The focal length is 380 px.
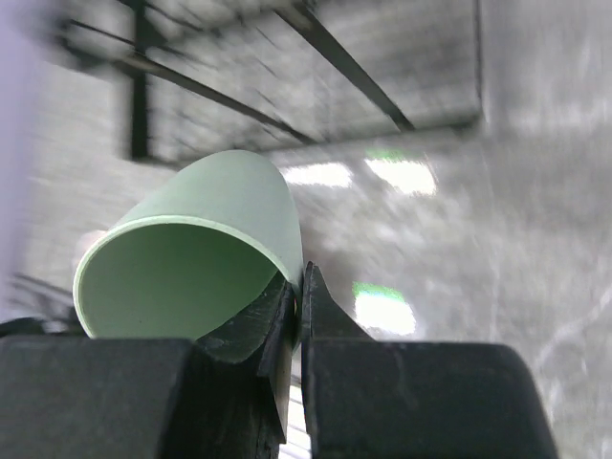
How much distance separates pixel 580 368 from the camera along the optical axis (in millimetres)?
300

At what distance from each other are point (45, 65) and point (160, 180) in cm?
39.8

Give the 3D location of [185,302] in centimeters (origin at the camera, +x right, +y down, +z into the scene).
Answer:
(-5.7, 3.3, 16.7)

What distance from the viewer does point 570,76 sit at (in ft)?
1.02

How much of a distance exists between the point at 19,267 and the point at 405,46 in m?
0.78

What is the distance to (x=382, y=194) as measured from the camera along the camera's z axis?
38.2 cm

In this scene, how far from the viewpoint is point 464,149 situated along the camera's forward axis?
34.7cm

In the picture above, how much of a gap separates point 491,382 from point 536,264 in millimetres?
335

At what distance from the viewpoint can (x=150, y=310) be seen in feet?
0.50

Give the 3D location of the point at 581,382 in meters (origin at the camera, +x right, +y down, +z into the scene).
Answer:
(0.216, 0.125, 0.299)

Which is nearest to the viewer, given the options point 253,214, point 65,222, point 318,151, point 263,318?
point 263,318

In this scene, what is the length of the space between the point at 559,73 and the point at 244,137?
323 millimetres

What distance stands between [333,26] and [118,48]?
0.28 m

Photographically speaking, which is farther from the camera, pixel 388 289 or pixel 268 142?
pixel 268 142

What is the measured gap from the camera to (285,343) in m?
0.10

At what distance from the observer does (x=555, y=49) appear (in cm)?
31.7

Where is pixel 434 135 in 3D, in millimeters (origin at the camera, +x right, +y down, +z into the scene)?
(116, -88, 360)

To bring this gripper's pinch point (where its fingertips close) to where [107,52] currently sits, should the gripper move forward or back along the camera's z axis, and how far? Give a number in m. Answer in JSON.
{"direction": "forward", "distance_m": 0.051}

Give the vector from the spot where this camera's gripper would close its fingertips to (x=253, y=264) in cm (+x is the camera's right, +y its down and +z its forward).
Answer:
(-2.4, 0.0, 3.9)

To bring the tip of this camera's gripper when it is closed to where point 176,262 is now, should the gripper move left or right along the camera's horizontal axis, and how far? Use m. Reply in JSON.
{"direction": "left", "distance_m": 0.057}

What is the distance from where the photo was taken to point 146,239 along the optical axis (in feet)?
0.50

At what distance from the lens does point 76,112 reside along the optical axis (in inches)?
25.16

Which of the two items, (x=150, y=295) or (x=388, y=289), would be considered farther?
(x=388, y=289)

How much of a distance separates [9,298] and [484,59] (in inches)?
34.16

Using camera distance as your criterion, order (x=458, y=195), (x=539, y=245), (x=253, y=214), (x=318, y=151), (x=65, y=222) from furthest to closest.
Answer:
1. (x=65, y=222)
2. (x=318, y=151)
3. (x=458, y=195)
4. (x=539, y=245)
5. (x=253, y=214)

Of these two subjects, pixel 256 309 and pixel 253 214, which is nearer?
pixel 256 309

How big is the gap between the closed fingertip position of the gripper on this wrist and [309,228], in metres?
0.27
